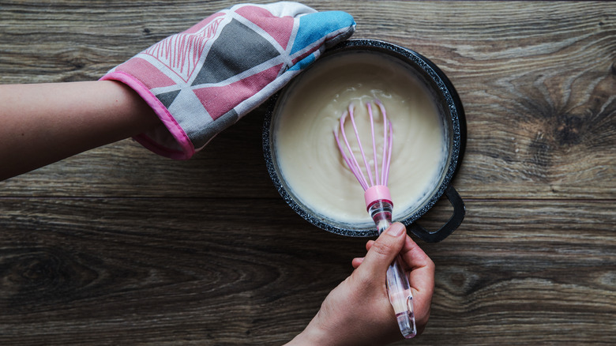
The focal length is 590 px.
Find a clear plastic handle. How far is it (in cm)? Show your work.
Pixel: (396, 276)
Edges: (379, 201), (411, 337)
Apparent size = √((411 − 379)² + (337 − 201)²) = 140 px
True size ≈ 13.2 cm
Depth = focal length × true size ÷ apparent size = 590 × 13.2 ÷ 140 = 55.6 cm
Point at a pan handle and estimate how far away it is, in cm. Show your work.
Pixel: (446, 226)
Edges: (423, 240), (462, 201)
Apparent size = √((462 − 423)² + (240 − 201)²) = 55 px
True size ≈ 5.5 cm
Depth = focal length × true size ÷ apparent size = 590 × 5.5 ÷ 55 = 59.0 cm
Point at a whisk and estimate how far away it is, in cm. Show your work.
Pixel: (379, 203)
Edges: (353, 106), (407, 338)
Apparent size = √((407 − 353)² + (338 − 106)²) = 238 px
True size ≈ 23.6 cm
Depth = focal length × true size ÷ apparent size = 590 × 23.6 ÷ 238 = 58.5 cm
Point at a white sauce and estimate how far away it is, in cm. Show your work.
Pixel: (321, 147)
Edges: (275, 144), (442, 126)
Apparent size = √((442 − 275)² + (144 − 126)²) = 168 px
True size ≈ 18.5 cm
Depth = focal length × true size ÷ apparent size = 590 × 18.5 ÷ 168 = 65.0 cm
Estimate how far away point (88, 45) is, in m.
0.68
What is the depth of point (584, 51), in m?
0.68
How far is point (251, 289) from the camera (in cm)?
68.1
